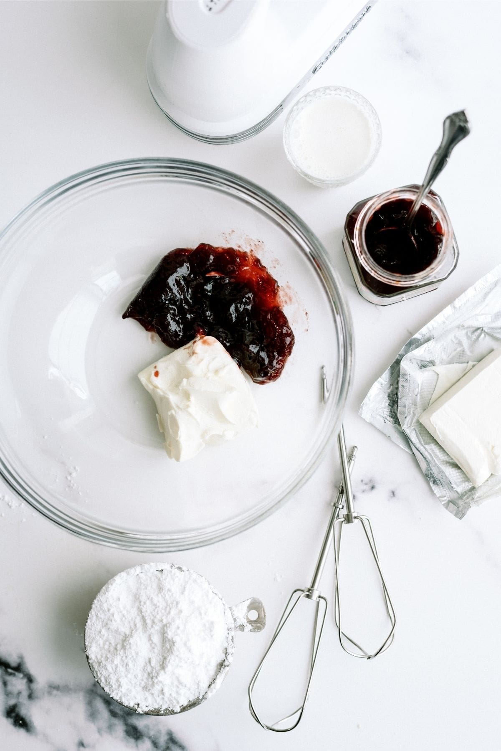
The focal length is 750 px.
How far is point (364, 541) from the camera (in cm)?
49.7
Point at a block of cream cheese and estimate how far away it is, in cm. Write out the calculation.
Location: (199, 397)
Opposite edges: (187, 344), (209, 443)
Size in the image = sqrt((209 - 187)**2 + (443 - 344)**2) = 101 px
Actual size ~ 6.1 cm
Distance from the camera = focal length * actual size / size in the image = 750 * 6.1 / 101 = 45.3 cm
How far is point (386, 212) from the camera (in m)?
0.443
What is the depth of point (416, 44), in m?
0.485
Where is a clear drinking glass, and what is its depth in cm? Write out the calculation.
Location: (297, 137)
Opposite edges: (300, 174), (361, 95)
Size in the image = sqrt((361 - 300)**2 + (174 - 95)**2) = 100 px
Actual size ~ 6.1 cm
Distance from the camera = focal length * actual size / size in the image = 750 * 6.1 / 100 = 45.8 cm
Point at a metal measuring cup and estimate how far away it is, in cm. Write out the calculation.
Location: (234, 623)
Opposite edges: (105, 692), (263, 605)
Size in the image = sqrt((263 - 105)**2 + (692 - 605)**2) = 180 px
Actual size ~ 11.6 cm
Distance from the camera = focal length * actual size / size in the image = 750 * 11.6 / 180 = 48.3 cm
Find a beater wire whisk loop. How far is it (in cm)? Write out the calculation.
Location: (316, 628)
Opposite edges: (271, 728), (355, 446)
Size in the image = sqrt((355 - 271)**2 + (728 - 446)**2) = 294 px
Actual size ~ 19.4 cm
Distance from the camera = focal length * actual size / size in the image = 750 * 19.4 / 294 = 49.5 cm
